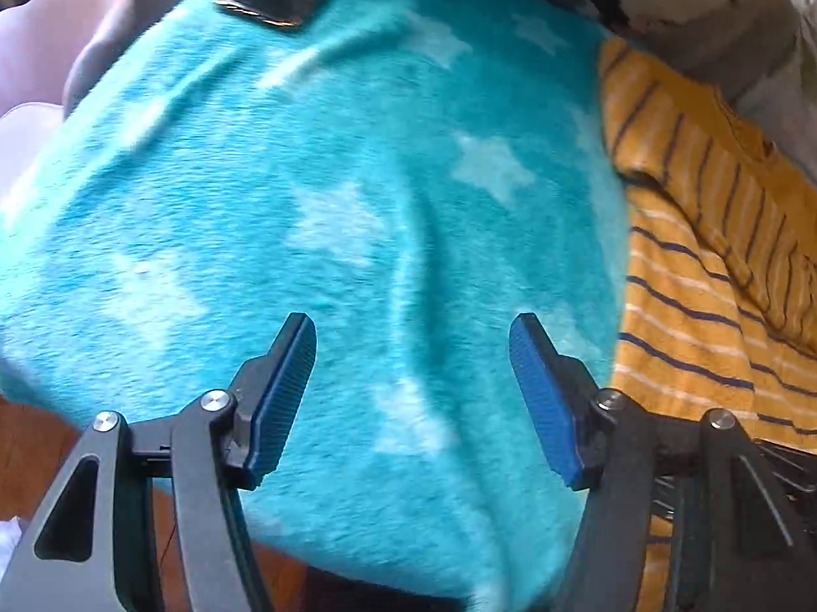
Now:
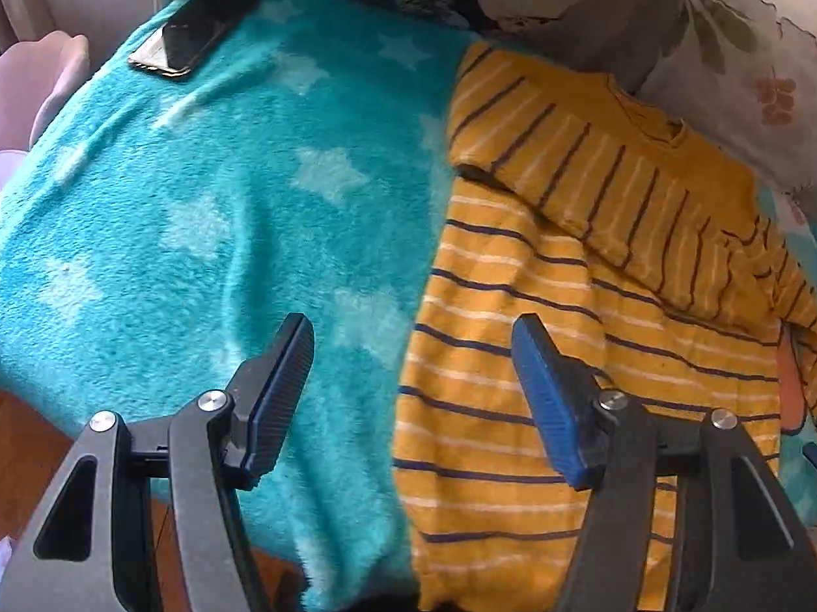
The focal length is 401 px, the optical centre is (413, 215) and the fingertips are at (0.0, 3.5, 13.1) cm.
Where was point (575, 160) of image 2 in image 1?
[706, 175]
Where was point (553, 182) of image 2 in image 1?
[698, 196]
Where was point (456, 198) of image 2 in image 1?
[634, 207]
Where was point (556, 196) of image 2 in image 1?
[704, 212]
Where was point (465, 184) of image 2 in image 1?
[638, 193]
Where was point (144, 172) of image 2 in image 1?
[253, 143]
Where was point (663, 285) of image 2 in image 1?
[770, 305]
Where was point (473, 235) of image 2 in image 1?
[656, 247]
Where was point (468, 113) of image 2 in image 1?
[625, 116]
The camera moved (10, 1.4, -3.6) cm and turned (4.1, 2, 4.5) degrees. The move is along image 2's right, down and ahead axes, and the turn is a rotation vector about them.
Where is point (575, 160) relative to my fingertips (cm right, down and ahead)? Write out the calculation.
Same point in image 1: (706, 175)
Lens distortion: too large to triangulate
Depth by eye: about 31.3 cm
Right of the camera: about 13.5 cm
Down from the camera: about -4.6 cm
Offset = (right, down, depth) - fingertips = (13.5, -4.6, 31.3) - (0.0, 3.5, 13.1) = (13.5, -8.1, 18.2) cm
Is that point where the fingertips would close? no
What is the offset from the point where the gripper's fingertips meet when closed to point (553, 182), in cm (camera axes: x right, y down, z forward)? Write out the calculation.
Same point in image 1: (698, 196)
Lens distortion: too large to triangulate
Depth by eye: about 29.1 cm
Right of the camera: about 10.6 cm
Down from the camera: about -2.5 cm
Offset = (right, down, depth) - fingertips = (10.6, -2.5, 29.1) - (0.0, 3.5, 13.1) = (10.6, -6.0, 16.0) cm
Is that point where the fingertips would close? no
